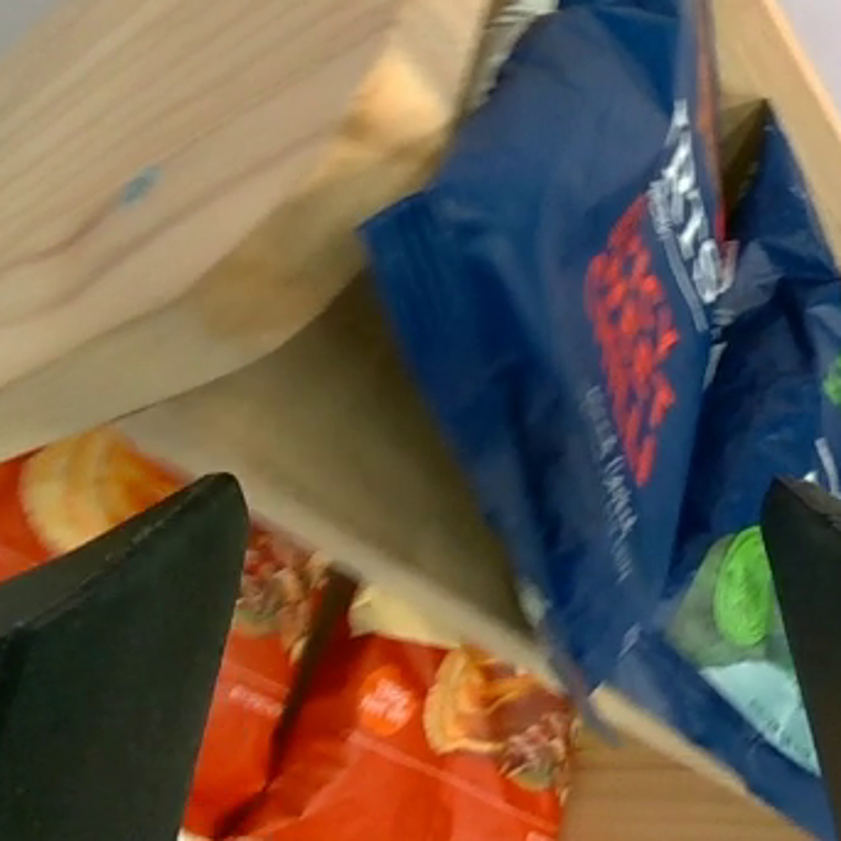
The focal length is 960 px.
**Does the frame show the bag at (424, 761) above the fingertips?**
No

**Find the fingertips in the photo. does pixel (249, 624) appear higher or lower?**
Lower

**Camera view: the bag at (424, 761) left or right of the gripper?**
Left

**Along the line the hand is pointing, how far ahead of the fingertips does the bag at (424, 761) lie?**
0.056 metres

